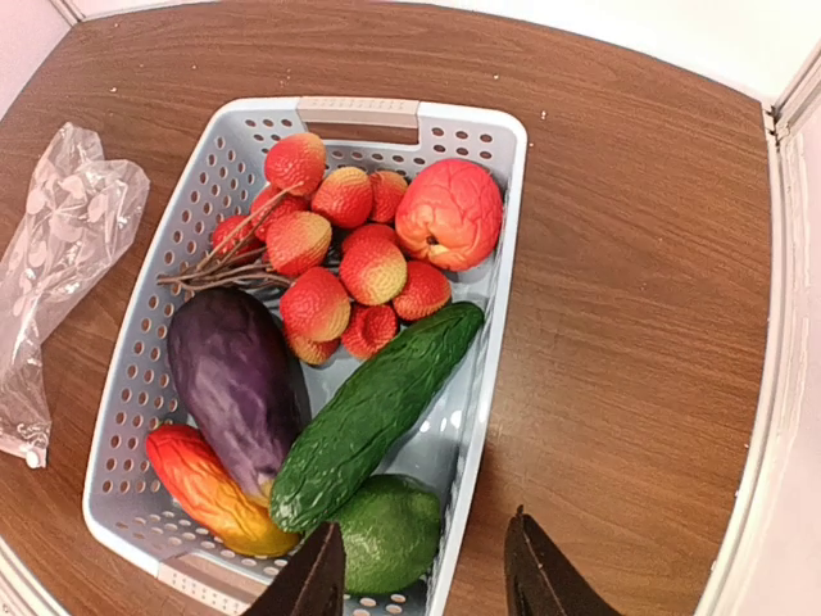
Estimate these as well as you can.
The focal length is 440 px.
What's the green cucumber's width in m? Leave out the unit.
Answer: 0.041
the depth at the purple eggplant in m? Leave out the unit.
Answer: 0.218
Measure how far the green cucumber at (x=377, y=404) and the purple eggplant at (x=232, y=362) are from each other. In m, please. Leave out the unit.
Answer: 0.081
